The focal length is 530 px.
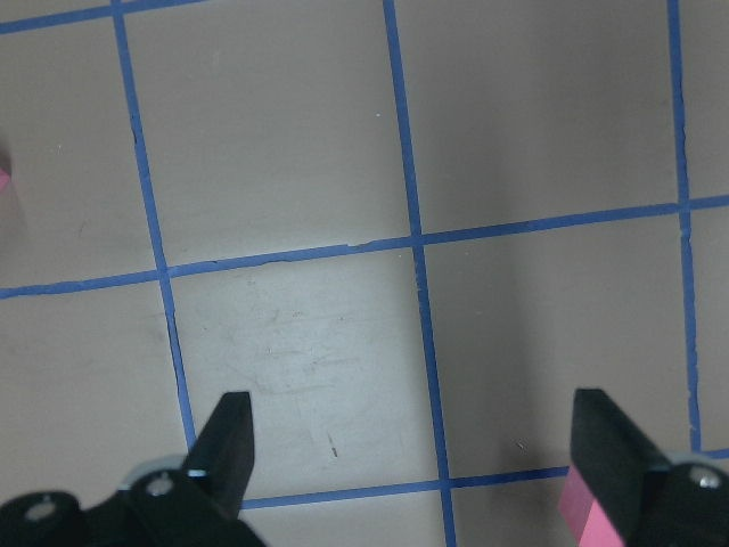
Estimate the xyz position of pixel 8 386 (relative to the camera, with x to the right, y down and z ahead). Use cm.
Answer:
(-35.8, 11.3, 52.0)

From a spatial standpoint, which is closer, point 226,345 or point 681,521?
point 681,521

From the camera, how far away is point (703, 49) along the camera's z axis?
1.508 feet

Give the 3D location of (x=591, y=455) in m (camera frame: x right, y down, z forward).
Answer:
(0.054, 0.045, 0.131)

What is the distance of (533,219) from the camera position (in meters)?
0.483

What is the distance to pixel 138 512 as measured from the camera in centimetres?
9.2

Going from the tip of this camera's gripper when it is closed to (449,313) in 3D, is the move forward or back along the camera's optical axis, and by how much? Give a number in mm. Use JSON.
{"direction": "forward", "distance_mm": 338}

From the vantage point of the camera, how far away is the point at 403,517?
1.722 ft

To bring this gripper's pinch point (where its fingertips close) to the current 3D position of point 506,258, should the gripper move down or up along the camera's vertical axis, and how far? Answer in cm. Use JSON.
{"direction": "up", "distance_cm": 5.1}

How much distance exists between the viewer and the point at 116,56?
1.561 ft

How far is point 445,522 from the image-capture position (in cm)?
52.4

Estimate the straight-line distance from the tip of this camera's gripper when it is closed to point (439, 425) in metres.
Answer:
0.372

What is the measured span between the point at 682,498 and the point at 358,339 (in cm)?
41.7

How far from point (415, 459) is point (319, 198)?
26.6 cm

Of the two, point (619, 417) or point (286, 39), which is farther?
point (286, 39)

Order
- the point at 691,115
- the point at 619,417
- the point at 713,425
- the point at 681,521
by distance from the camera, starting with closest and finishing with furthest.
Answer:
the point at 681,521 → the point at 619,417 → the point at 691,115 → the point at 713,425

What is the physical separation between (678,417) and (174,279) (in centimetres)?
49.3

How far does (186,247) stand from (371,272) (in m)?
0.175

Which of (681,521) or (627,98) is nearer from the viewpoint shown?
(681,521)

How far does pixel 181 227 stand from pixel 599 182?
1.256 feet

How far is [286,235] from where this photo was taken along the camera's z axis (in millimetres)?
492

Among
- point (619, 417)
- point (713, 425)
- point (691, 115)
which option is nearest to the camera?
point (619, 417)

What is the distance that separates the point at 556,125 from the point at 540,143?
0.020m

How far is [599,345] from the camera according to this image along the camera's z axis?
49.6 cm

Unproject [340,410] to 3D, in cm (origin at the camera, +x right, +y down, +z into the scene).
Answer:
(-3.3, 13.4, 51.3)

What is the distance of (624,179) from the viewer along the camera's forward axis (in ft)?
1.562

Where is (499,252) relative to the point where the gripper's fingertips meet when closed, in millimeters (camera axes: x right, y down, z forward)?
(103, -56, 329)
